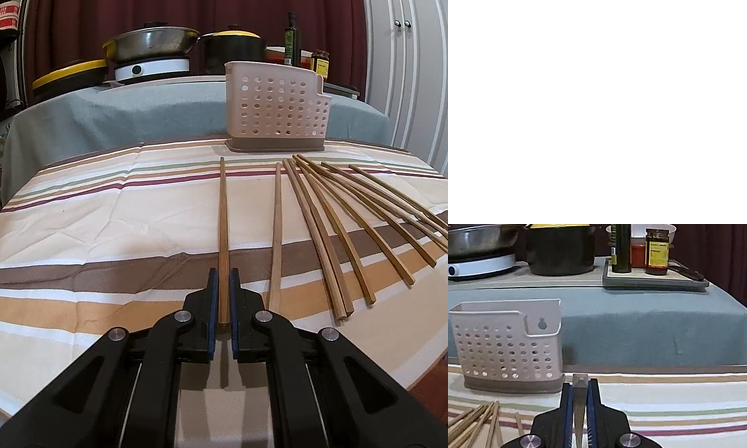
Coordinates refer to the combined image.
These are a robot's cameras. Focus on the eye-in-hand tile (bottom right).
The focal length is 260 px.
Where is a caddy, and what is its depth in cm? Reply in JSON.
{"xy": [507, 342], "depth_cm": 39.7}
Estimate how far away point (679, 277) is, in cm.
65.7
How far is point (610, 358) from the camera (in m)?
0.613
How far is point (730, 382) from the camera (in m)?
0.418
